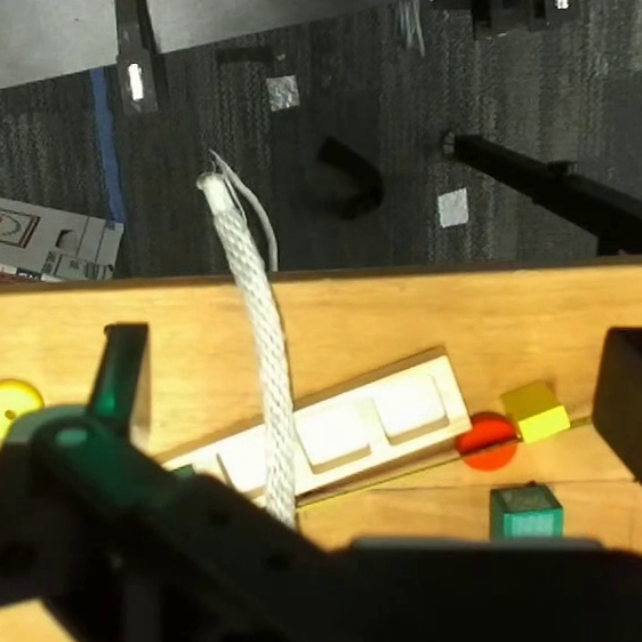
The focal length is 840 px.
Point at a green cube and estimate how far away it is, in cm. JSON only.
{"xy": [523, 505], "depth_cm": 51.5}
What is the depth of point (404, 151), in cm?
138.8
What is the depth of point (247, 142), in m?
1.386
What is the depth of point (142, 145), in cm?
139.0
